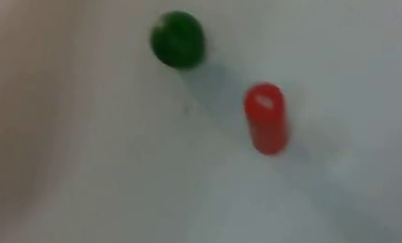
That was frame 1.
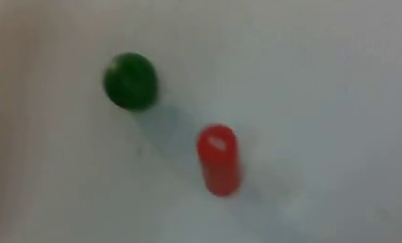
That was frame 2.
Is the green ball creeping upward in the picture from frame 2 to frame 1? yes
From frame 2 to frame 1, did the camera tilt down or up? down
